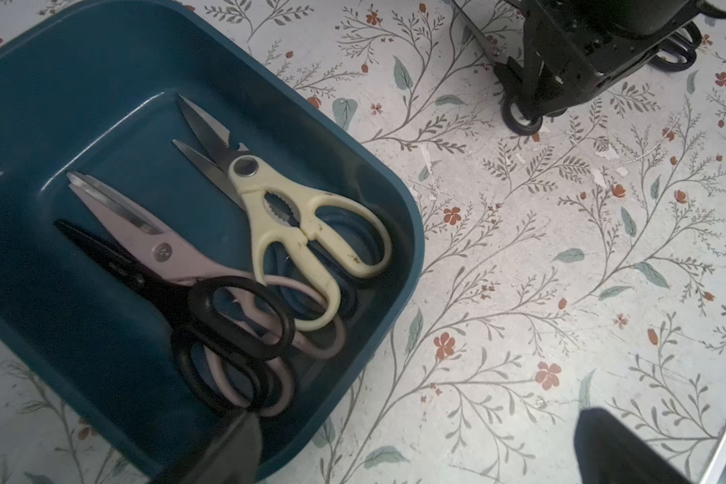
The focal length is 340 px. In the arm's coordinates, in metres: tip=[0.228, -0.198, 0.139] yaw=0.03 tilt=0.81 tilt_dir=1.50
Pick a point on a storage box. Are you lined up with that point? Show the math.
Storage box: pixel (62, 65)
Spot straight below the gripper: (392, 389)
Error right in the picture ≈ -0.199 m
Error up in the picture ≈ 0.168 m
Picture right, in the arm's axes = (cos(yaw), sin(yaw)) = (cos(0.03), sin(0.03)) = (1.000, 0.030)
Picture up, in the arm's axes = (-sin(yaw), cos(yaw)) = (-0.030, 1.000)
Move = error right × picture right + error up × picture up = -0.199 × (1.000, 0.030) + 0.168 × (-0.030, 1.000) = (-0.204, 0.162) m
New position = tip + move = (0.228, -0.198) + (-0.204, 0.162) = (0.024, -0.036) m
Length of the move = √((-0.204)² + 0.162²) = 0.260 m
Lined up (within 0.02 m)? 0.260 ≥ 0.02, so no
